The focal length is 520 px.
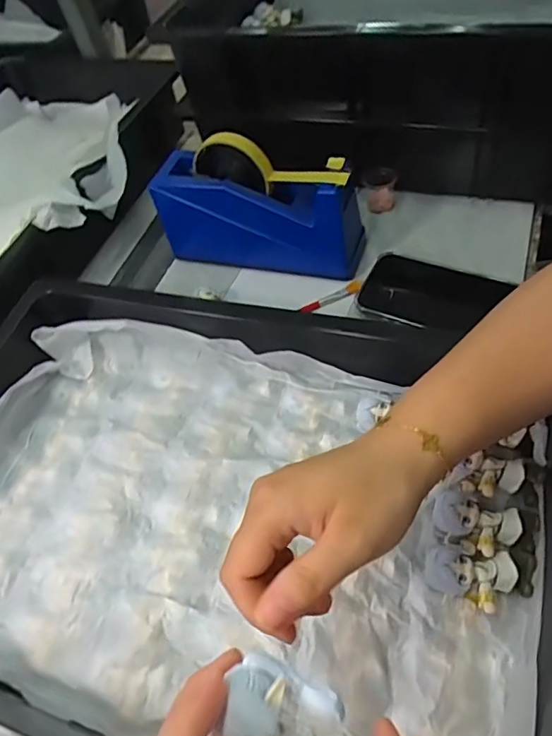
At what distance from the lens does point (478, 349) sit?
11.18 inches

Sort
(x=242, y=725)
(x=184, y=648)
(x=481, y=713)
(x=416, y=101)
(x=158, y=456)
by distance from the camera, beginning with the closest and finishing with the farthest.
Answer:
(x=242, y=725), (x=481, y=713), (x=184, y=648), (x=158, y=456), (x=416, y=101)

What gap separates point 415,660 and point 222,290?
1.211ft

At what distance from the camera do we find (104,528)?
0.380 meters

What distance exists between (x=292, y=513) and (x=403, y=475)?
0.173 ft

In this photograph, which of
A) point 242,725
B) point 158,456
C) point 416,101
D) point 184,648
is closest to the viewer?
point 242,725

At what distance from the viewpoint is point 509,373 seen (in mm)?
268

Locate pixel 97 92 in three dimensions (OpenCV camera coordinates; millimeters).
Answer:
(-249, -385, 729)

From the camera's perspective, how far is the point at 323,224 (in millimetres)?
474

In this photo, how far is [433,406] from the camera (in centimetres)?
26.0

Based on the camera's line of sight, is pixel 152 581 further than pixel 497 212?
No

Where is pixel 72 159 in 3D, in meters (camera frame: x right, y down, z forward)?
(-0.265, -0.270, 0.678)

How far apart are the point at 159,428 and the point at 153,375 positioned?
58 millimetres

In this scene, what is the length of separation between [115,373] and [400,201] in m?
0.353

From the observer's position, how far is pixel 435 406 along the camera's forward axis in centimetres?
26.0

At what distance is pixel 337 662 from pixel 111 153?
0.512 metres

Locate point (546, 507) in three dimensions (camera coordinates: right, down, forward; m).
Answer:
(0.166, 0.086, 0.320)

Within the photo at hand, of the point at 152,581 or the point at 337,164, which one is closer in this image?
the point at 152,581

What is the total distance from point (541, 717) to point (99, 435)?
343 mm

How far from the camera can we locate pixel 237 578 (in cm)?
22.0

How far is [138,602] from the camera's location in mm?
346

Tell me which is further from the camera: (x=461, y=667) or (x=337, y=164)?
(x=337, y=164)

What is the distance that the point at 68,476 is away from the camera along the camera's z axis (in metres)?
0.416
